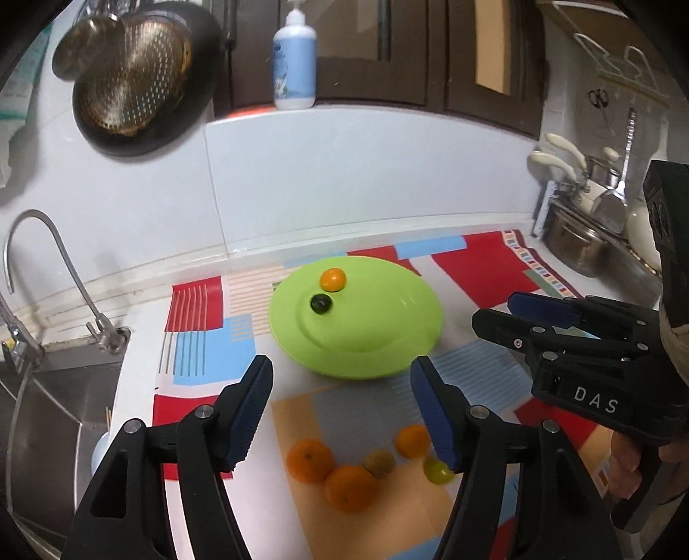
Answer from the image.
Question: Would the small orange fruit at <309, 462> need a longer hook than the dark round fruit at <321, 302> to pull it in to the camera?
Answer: no

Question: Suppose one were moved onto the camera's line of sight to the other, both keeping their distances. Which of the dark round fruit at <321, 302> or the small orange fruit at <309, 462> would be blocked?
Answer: the dark round fruit

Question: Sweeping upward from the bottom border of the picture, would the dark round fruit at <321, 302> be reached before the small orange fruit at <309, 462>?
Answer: no

